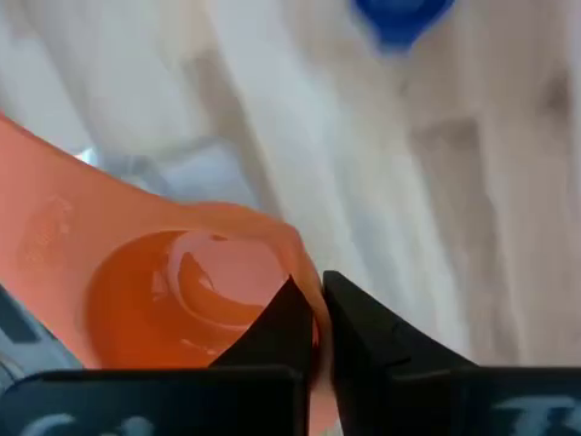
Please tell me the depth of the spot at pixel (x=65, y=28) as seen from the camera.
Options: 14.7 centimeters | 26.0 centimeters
26.0 centimeters
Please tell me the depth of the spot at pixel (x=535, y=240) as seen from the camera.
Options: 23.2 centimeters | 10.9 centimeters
23.2 centimeters
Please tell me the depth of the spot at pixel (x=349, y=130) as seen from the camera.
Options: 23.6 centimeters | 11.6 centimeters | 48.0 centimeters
23.6 centimeters
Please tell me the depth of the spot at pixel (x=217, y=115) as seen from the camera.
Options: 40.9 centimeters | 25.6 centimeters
25.6 centimeters
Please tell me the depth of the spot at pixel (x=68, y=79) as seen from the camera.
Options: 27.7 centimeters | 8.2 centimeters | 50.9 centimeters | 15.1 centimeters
27.7 centimeters
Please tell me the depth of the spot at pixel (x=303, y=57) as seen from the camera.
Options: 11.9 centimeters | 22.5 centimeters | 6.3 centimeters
22.5 centimeters
